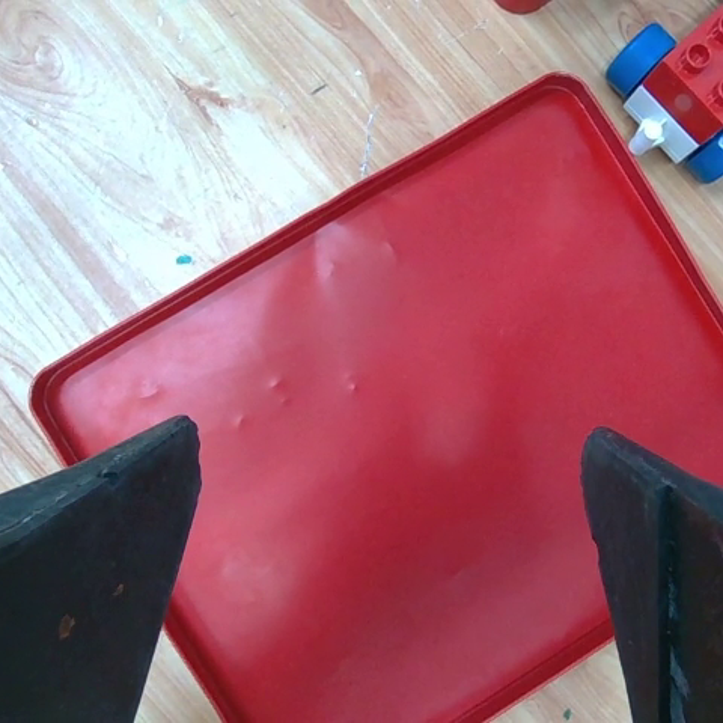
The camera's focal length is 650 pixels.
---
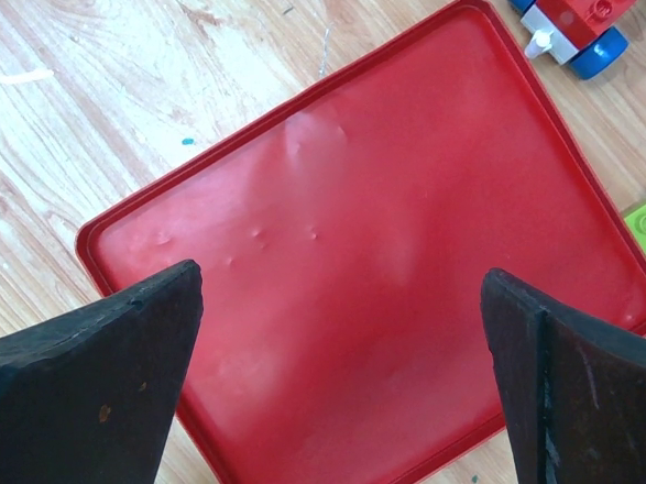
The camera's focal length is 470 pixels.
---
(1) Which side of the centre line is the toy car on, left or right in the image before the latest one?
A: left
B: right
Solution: B
